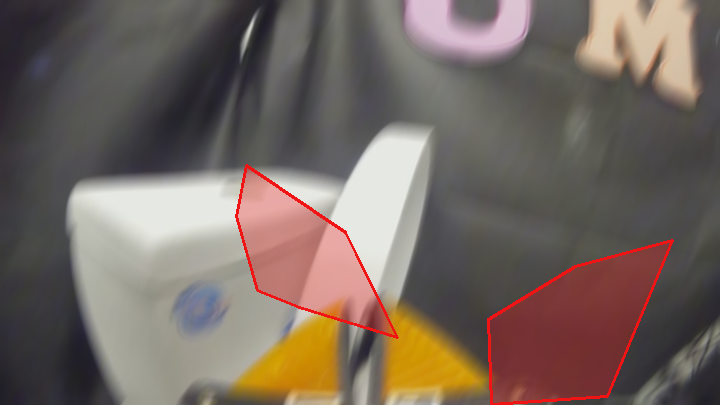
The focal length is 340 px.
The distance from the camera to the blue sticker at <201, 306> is 19.0 cm.
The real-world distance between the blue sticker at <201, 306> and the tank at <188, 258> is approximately 4.3 cm.
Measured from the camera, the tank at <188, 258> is 17.4 cm away.
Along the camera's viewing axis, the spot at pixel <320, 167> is 65.3 cm out.
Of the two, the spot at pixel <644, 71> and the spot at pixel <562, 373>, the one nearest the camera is the spot at pixel <644, 71>.
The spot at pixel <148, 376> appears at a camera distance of 17.5 cm.
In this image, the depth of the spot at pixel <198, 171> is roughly 58.1 cm.
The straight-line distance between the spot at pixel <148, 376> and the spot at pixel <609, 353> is 77.5 cm.
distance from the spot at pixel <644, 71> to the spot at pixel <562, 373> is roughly 72.8 cm
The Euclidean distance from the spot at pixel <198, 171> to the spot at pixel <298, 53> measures 33.9 cm.
